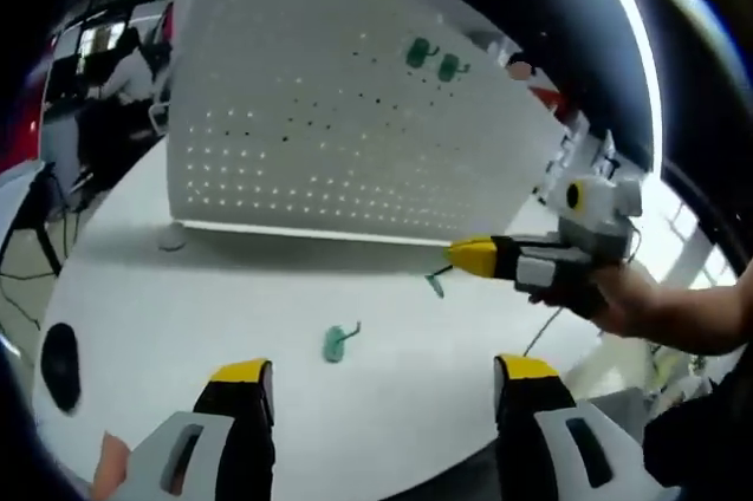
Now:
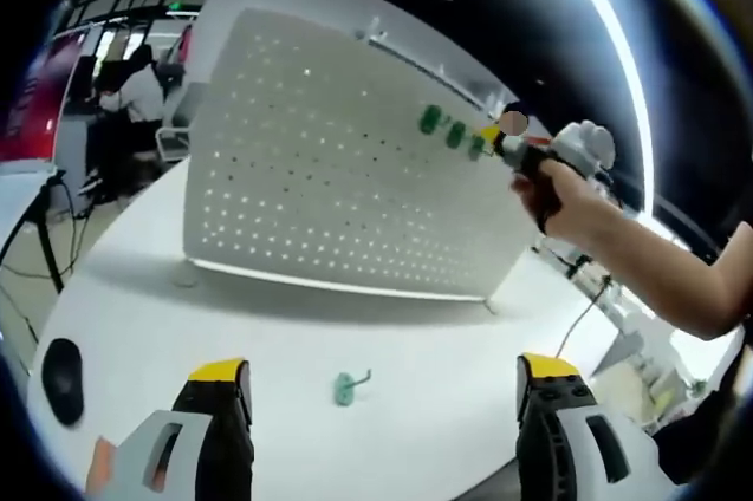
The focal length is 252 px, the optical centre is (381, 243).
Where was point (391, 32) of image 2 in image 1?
out of view
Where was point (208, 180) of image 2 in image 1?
[188, 137]
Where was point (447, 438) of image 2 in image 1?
[445, 396]
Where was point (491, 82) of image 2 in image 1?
[492, 31]
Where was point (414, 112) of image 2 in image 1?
[401, 48]
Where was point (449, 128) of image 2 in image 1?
[440, 61]
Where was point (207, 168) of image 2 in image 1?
[186, 125]
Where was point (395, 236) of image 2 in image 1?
[388, 179]
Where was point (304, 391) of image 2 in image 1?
[294, 347]
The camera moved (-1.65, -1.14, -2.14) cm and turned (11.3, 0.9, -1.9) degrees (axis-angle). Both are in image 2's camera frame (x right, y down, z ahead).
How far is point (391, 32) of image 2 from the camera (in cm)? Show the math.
Match in image 1: out of view, so can't triangulate
Estimated depth ≈ 205.7 cm
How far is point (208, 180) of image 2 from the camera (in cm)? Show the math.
Match in image 1: (188, 137)
Lens distortion: too large to triangulate
Estimated depth ≈ 26.5 cm
